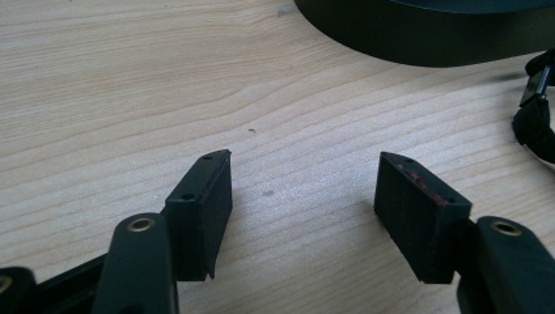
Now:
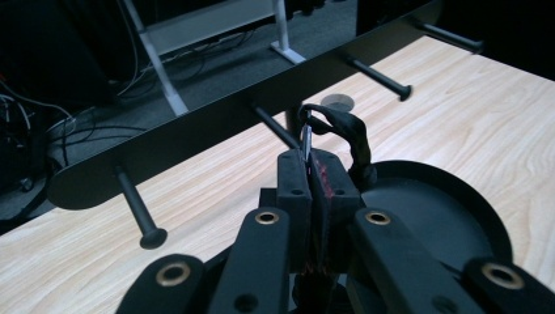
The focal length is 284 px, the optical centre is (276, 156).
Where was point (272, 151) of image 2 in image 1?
out of view
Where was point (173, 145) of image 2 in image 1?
moved
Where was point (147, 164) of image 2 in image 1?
moved
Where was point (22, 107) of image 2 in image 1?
out of view
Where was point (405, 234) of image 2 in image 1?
on the gripper
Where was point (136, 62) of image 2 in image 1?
out of view
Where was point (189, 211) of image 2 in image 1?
out of view
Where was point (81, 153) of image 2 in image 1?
out of view
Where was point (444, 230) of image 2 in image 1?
out of view
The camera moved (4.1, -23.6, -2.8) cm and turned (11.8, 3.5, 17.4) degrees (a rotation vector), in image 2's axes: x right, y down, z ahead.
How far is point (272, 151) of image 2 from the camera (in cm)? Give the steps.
Match in image 1: out of view, so can't triangulate
Depth by eye ≈ 37.2 cm
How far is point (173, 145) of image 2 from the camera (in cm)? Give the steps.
Match in image 1: it moved, so can't triangulate
Depth by eye ≈ 12.6 cm
